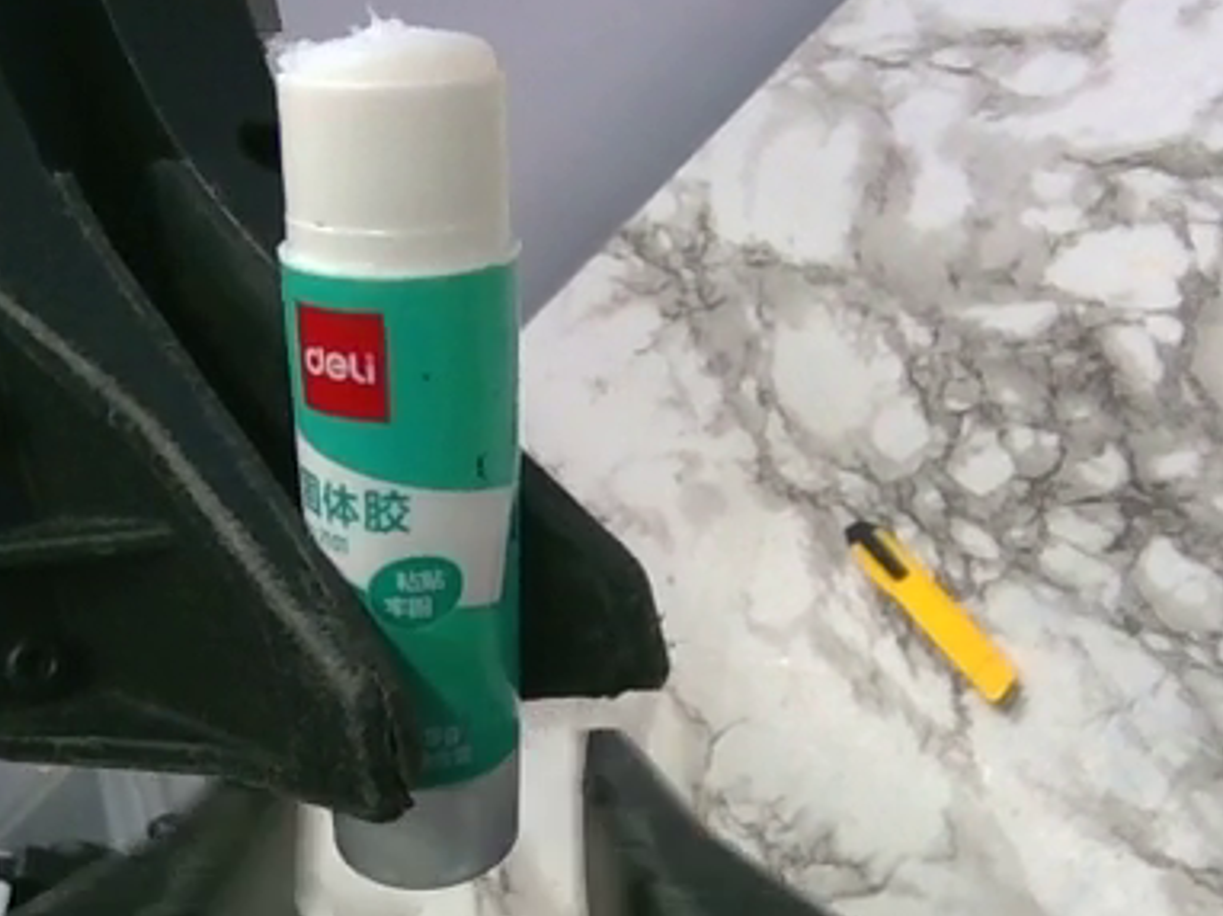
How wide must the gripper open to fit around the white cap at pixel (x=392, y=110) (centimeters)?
1.7 cm
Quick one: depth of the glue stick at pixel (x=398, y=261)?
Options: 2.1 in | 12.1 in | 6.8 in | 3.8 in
3.8 in
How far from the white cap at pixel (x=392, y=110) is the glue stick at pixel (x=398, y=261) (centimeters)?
1.1 cm
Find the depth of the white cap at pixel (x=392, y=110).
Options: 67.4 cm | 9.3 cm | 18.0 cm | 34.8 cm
9.3 cm
